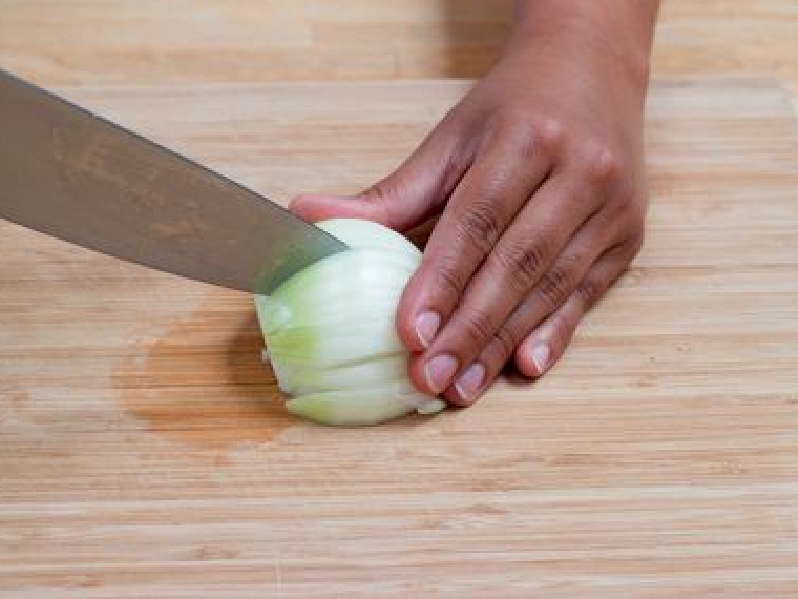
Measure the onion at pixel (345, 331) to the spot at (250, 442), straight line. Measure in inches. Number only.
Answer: 2
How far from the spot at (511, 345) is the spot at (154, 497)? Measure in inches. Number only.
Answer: 6
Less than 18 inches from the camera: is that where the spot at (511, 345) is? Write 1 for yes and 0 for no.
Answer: 0
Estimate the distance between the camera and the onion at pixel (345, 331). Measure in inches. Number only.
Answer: 21
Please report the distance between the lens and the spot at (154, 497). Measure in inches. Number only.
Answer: 21
